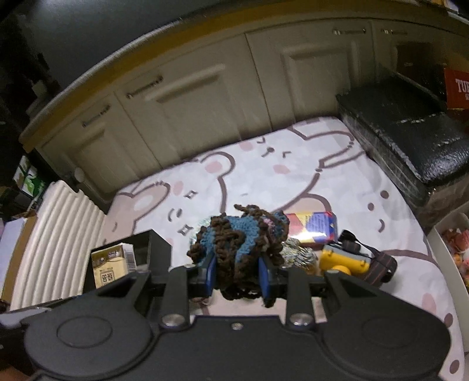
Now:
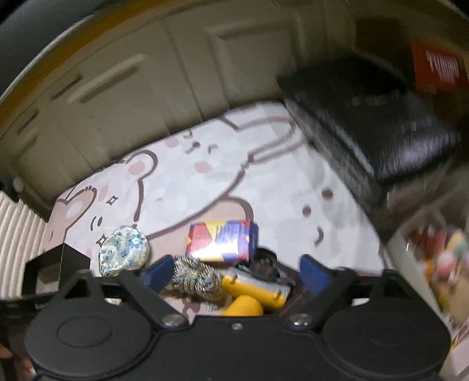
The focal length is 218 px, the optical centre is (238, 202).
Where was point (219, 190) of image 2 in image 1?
[300, 188]
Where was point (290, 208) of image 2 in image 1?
[358, 204]
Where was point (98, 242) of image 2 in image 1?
[180, 231]
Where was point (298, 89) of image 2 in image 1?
[357, 107]
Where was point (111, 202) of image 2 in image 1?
[190, 196]
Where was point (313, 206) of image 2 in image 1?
[375, 204]
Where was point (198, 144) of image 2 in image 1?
[272, 149]
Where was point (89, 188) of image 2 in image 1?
[161, 183]
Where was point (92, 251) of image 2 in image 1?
[174, 240]
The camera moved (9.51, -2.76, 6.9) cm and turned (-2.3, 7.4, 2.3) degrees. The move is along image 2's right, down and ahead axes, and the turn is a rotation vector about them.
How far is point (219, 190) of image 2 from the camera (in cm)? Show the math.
In image 1: (300, 188)
Lens distortion: small
Without the rotation = (300, 188) rotated by (2.3, -7.4, -2.3) degrees = (270, 178)
Disparity in x = 270 - 219 = 51 px
Pixels from centre = 270 - 238 = 32 px
Depth = (focal length * move right - pixels from centre * move ahead) / disparity = (218 * 9.51 - 32 * 6.9) / 51 = (2073.18 - 220.8) / 51 = 1852.38 / 51 = 36.3 cm
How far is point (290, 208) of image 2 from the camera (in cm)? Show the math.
In image 1: (358, 204)
Lens distortion: too large to triangulate
Depth ~ 30.8 cm
